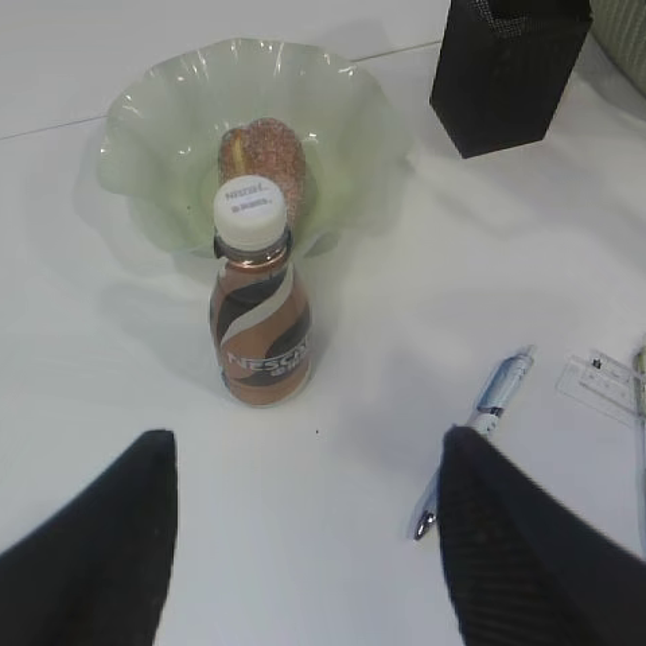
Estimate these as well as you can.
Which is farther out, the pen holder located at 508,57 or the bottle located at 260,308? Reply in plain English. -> Of the pen holder located at 508,57 and the bottle located at 260,308, the more remote from the camera is the pen holder.
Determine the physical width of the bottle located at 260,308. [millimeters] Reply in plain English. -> The bottle located at 260,308 measures 47 mm across.
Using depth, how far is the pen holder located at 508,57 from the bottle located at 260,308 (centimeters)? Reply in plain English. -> The bottle located at 260,308 lies at a distance from the pen holder located at 508,57 of about 26.2 cm.
